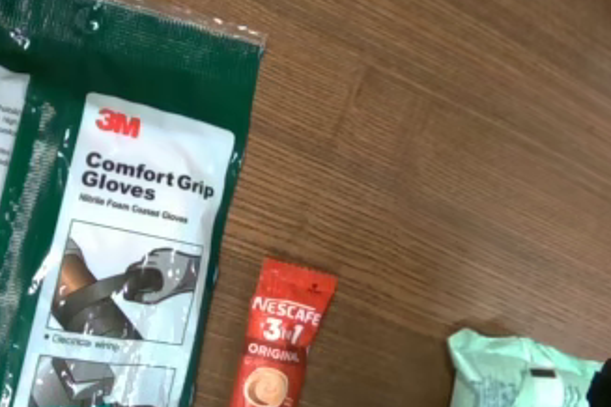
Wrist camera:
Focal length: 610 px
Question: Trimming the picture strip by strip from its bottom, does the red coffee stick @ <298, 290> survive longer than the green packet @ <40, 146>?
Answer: no

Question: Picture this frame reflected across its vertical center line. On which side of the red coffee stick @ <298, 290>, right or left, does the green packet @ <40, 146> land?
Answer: right

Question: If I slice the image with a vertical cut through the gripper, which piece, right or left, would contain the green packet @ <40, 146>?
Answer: left

